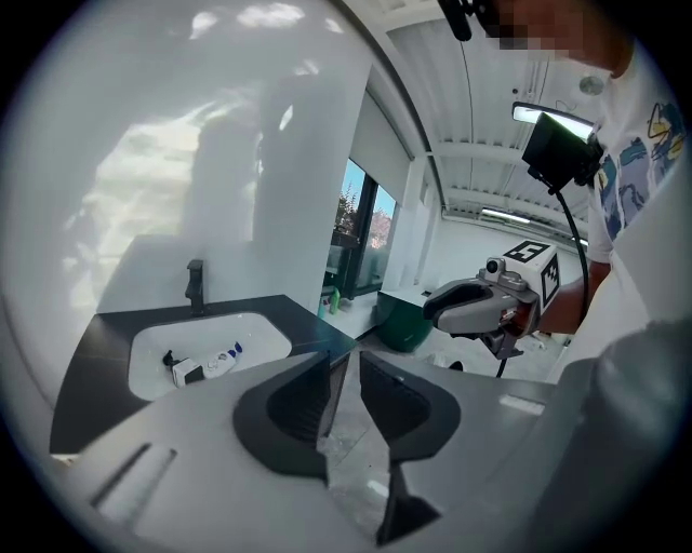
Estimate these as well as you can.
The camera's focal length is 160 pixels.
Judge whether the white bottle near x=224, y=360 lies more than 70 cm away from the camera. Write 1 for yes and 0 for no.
0

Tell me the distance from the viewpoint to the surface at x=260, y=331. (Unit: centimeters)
Roughly 52.1 cm from the viewpoint.

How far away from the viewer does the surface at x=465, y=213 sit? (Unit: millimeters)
Approximately 3569 mm.

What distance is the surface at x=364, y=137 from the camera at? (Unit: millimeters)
I'd estimate 1127 mm.

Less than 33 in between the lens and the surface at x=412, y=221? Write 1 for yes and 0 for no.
0

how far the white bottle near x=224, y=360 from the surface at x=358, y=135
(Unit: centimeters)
About 160.4 cm apart.

